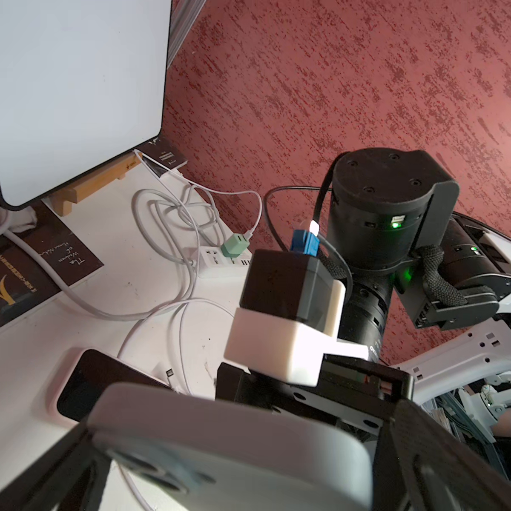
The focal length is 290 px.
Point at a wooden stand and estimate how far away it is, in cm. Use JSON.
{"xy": [112, 171], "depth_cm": 45.4}
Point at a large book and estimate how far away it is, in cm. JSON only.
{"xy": [1, 279], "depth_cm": 30.5}
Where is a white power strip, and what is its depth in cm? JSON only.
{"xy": [217, 267], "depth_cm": 54.8}
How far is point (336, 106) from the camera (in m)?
0.630
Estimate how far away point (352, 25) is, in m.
0.574
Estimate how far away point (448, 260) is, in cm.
22.6
